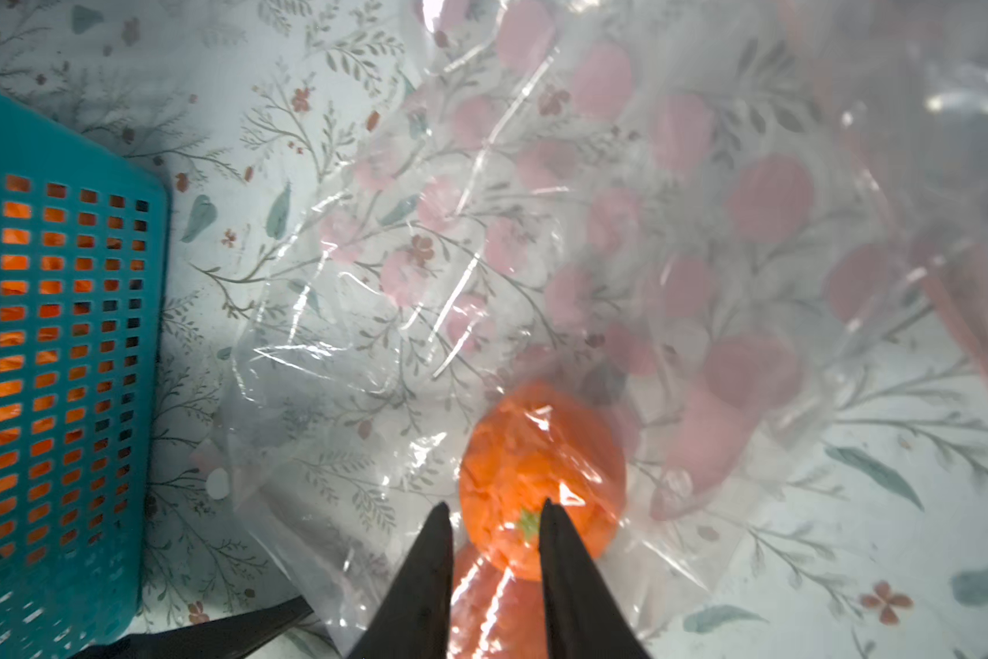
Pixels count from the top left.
Prompt: left shift needed to align gripper with the orange at (540,470)? True or false?
Response: False

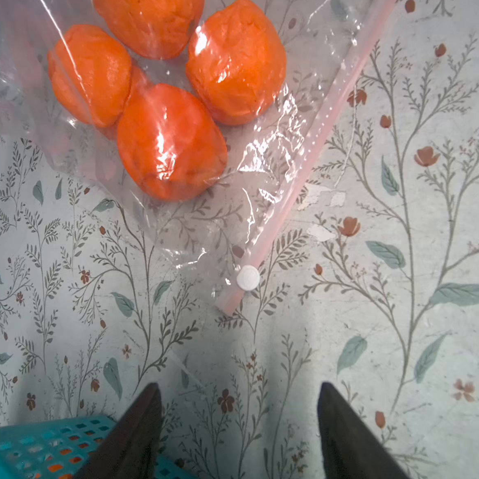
Prompt: left shift needed to align gripper with the pink zip strip at (312,136)? True or false?
Response: False

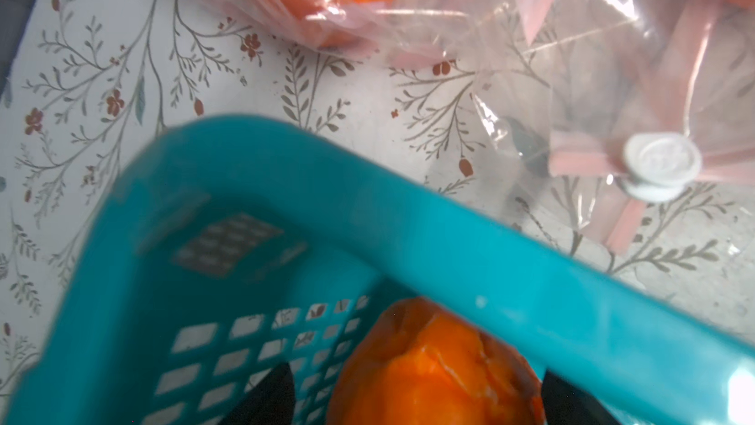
Prompt: left shift needed to align gripper with the white slider at (660,161)? True or false?
Response: False

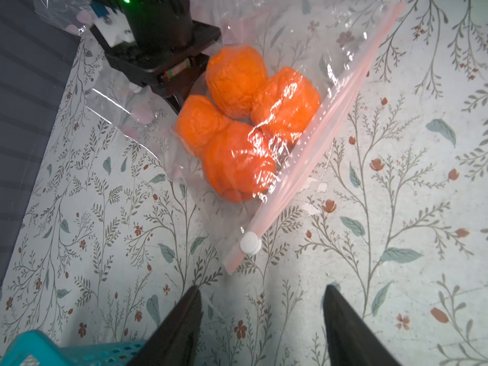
Prompt: left shift needed to align gripper with the zip-top bag at (315,66)? True or false?
Response: False

